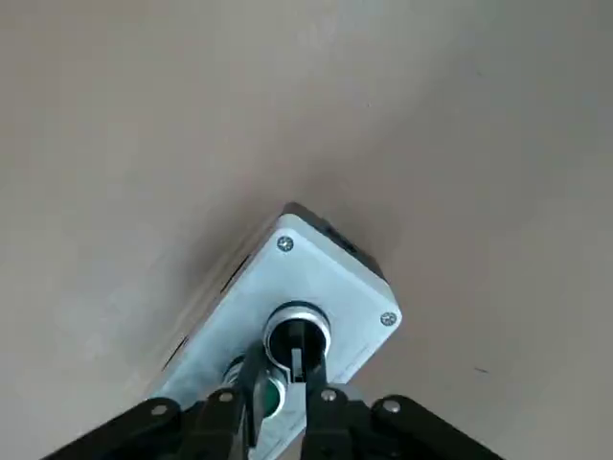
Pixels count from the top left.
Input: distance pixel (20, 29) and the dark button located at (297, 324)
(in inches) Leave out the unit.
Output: 8
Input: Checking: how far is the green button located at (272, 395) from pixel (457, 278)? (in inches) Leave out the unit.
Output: 5
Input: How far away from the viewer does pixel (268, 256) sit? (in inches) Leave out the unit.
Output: 6
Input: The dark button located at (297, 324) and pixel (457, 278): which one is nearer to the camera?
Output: dark button located at (297, 324)
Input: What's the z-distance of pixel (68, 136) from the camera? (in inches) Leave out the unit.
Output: 8
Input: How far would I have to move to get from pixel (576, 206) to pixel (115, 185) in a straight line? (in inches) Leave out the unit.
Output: 11
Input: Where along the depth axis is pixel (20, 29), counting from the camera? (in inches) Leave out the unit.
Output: 8
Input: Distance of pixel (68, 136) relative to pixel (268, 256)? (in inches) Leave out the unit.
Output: 6
